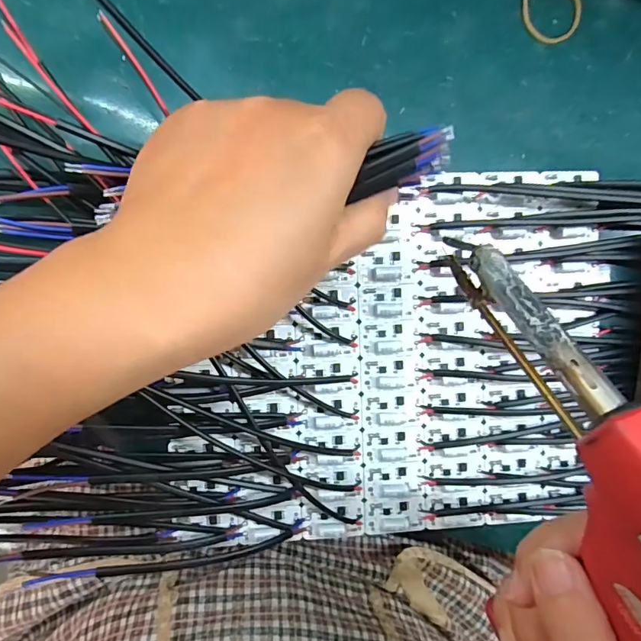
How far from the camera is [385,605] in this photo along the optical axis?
31.9 centimetres

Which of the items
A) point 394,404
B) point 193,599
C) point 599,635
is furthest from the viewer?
point 193,599

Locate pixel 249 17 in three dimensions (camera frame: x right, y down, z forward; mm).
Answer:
(-38, -156, 238)

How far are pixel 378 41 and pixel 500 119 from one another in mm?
79

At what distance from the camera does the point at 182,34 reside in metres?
0.234

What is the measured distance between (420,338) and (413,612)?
0.719ft

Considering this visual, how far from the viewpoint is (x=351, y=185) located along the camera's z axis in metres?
0.163

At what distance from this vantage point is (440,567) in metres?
0.362

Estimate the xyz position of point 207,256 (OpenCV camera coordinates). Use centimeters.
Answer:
(-3.5, -1.9, 13.4)

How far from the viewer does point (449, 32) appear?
0.257m

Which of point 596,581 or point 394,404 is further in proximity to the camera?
point 394,404

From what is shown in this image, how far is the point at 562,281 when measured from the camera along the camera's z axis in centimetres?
26.7

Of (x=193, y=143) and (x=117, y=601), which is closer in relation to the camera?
(x=193, y=143)

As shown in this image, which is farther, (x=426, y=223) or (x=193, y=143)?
(x=426, y=223)

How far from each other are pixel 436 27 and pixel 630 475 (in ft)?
0.775

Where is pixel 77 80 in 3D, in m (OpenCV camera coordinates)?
(-0.123, -0.120, 0.222)

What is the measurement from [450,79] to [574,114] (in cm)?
7.6

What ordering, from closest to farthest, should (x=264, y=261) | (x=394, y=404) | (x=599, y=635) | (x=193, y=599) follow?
(x=264, y=261), (x=599, y=635), (x=394, y=404), (x=193, y=599)

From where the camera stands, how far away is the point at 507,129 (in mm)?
263

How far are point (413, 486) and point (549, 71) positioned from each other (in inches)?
9.58

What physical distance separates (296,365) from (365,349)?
0.039m

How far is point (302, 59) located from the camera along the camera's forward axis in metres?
0.243

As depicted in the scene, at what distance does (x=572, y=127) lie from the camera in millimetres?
272
